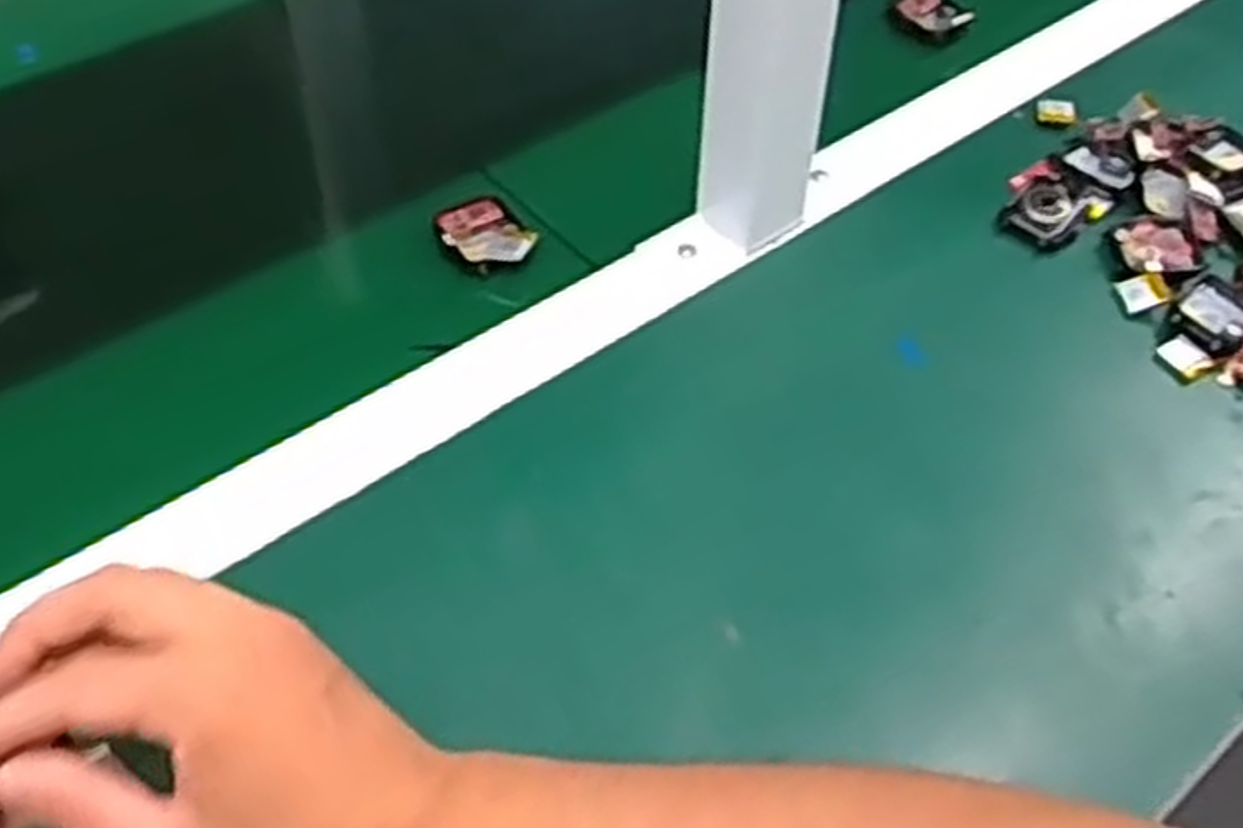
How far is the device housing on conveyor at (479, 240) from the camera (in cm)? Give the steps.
Edges: (434, 234), (539, 235)
Real size ≈ 5.1 cm
Apparent size = √((539 − 434)² + (235 − 234)²) = 105 px
Focal length ≈ 1300 px
Distance from the camera = focal length × real size ÷ apparent size = 1300 × 5.1 ÷ 105 = 63.1 cm
